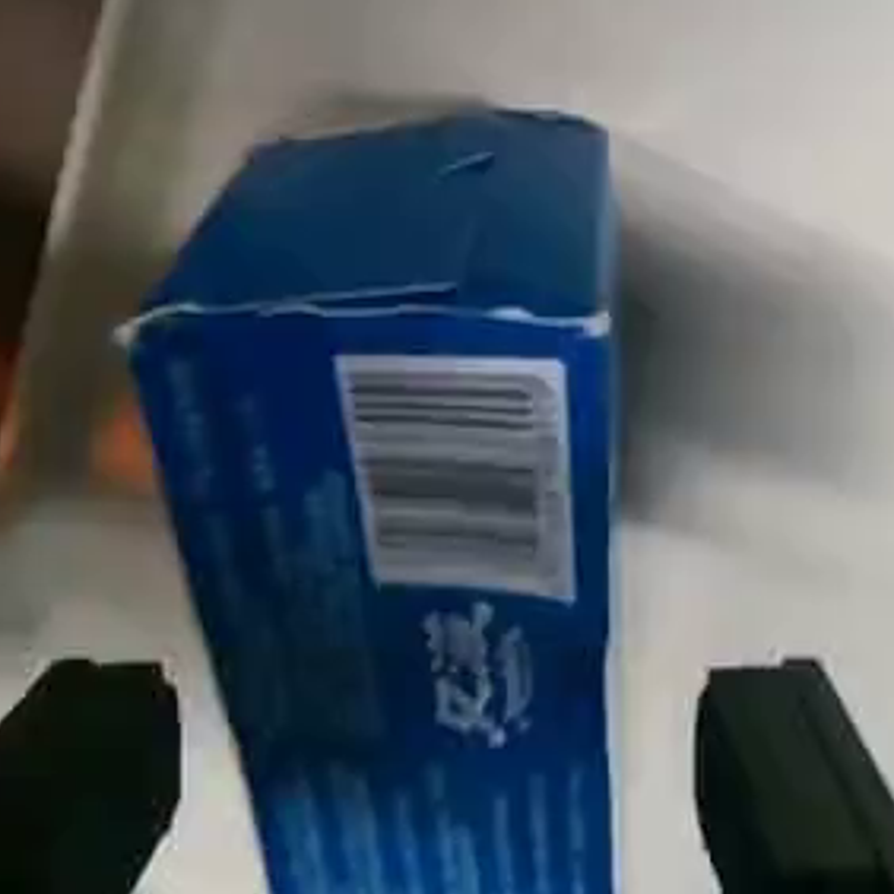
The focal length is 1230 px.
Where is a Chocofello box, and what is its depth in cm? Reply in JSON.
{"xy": [369, 353], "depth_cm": 13.5}
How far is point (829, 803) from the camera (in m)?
0.109
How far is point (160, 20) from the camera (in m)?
0.182
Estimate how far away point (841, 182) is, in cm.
18.2
